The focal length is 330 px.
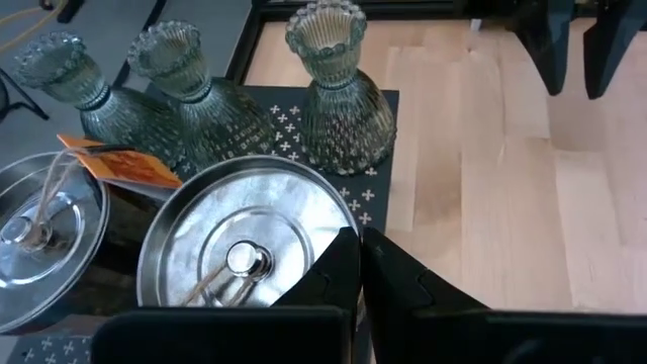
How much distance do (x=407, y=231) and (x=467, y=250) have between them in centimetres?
5.9

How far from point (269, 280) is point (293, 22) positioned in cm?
12.2

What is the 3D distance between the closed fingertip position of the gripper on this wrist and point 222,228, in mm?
51

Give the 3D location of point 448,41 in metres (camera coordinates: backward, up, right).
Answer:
(-0.432, 0.191, 0.162)

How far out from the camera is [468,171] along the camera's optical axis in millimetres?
351

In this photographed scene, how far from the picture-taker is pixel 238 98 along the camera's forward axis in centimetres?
21.3

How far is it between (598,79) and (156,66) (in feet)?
1.02

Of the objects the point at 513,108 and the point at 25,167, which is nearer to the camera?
the point at 25,167

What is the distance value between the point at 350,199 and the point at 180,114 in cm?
12.1

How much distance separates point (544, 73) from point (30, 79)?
13.71 inches

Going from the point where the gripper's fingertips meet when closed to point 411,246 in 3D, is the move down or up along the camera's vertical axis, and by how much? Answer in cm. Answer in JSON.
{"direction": "down", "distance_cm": 4.1}

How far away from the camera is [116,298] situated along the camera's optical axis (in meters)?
0.14

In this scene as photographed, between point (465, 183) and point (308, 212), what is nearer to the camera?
point (308, 212)

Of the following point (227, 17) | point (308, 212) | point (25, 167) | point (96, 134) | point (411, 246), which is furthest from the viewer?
point (227, 17)

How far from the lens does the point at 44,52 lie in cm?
17.6

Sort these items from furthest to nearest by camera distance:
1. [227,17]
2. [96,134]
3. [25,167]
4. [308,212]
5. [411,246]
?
[227,17] > [411,246] > [96,134] > [25,167] > [308,212]

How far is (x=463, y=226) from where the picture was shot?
326 millimetres

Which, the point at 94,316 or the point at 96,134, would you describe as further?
the point at 96,134

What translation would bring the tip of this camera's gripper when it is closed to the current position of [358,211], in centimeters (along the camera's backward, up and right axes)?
(-9.6, 0.3, 1.0)

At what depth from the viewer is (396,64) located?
429 millimetres

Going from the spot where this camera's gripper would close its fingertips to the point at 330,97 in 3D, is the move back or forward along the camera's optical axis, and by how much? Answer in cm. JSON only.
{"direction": "forward", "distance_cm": 7.6}

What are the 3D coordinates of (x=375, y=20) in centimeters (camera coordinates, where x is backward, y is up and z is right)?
(-46.9, 23.8, 7.1)

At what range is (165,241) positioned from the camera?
0.406ft

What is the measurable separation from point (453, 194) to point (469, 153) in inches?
2.13

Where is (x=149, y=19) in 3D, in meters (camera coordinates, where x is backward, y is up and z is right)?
(-1.926, 0.987, -1.055)

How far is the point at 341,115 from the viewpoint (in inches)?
7.57

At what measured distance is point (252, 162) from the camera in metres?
0.13
